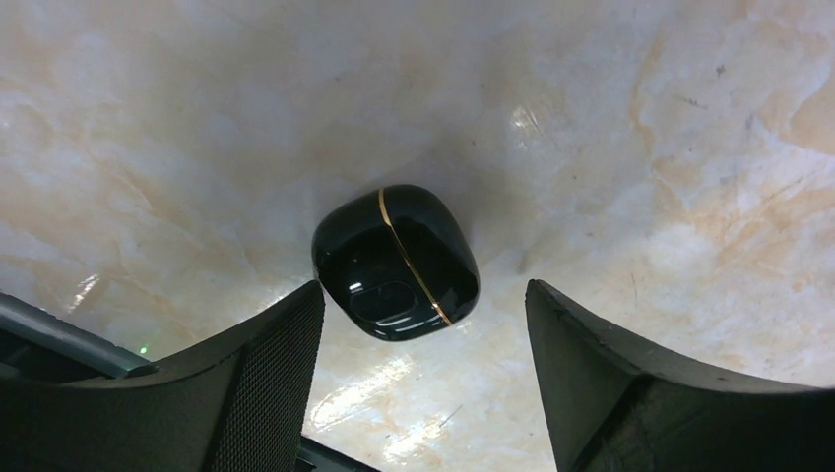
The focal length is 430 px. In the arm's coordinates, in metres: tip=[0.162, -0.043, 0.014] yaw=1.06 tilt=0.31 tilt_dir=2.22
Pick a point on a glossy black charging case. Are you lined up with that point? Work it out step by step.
Glossy black charging case: at (392, 256)
Spot straight below the gripper: (424, 291)
Error right in the image: about -0.011 m
Error up in the image: about 0.025 m
Image right, in the arm's axes = (cos(yaw), sin(yaw)) = (cos(1.06), sin(1.06)) = (0.489, 0.872)
Image up, in the arm's axes = (-sin(yaw), cos(yaw)) = (-0.872, 0.489)
Move = error right * image right + error up * image up = -0.011 * (0.489, 0.872) + 0.025 * (-0.872, 0.489) = (-0.027, 0.003) m
Target = tip + move = (0.162, -0.043) + (-0.027, 0.003) = (0.135, -0.040) m
Length of the move = sqrt((-0.027)^2 + 0.003^2) = 0.027 m
Lined up (within 0.02 m)? 0.027 >= 0.02, so no
